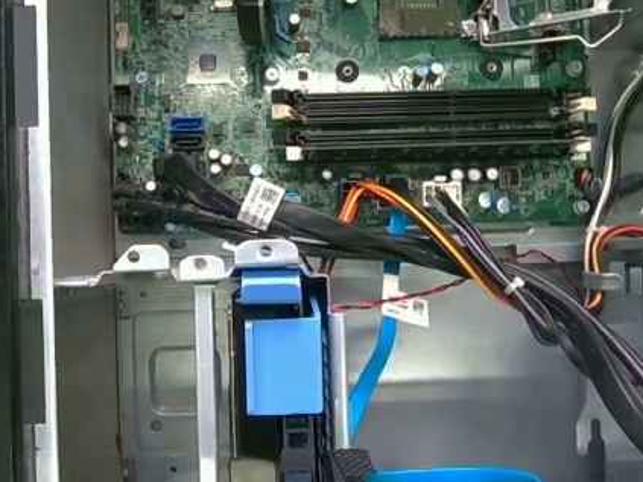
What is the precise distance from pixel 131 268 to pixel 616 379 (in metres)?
0.173

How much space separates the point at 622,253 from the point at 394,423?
142mm

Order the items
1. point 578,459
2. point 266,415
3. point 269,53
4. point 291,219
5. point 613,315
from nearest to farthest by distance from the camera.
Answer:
point 266,415 < point 291,219 < point 613,315 < point 269,53 < point 578,459

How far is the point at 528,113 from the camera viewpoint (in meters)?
0.310

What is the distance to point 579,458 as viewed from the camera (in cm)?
33.4

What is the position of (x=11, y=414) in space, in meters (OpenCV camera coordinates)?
(-0.077, 0.043, 0.144)

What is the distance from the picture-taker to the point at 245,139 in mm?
308

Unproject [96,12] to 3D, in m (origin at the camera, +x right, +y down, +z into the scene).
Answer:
(-0.106, -0.108, 0.279)

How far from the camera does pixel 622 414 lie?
0.216m

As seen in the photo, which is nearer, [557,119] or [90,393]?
[90,393]

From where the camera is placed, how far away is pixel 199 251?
316 mm

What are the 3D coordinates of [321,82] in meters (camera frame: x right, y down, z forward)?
(0.000, -0.082, 0.313)

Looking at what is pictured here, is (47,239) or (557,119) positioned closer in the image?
(47,239)

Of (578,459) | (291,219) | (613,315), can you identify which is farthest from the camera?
(578,459)

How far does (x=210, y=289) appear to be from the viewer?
0.169 m

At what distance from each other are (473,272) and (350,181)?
0.071m

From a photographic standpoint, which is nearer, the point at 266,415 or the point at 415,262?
the point at 266,415

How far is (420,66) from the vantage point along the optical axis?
313mm

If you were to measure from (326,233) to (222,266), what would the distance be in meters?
0.086

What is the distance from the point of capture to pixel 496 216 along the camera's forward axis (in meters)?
0.318

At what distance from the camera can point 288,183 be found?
1.015 feet

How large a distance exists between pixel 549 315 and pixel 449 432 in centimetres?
10.6

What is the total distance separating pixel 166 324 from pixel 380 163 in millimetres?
140
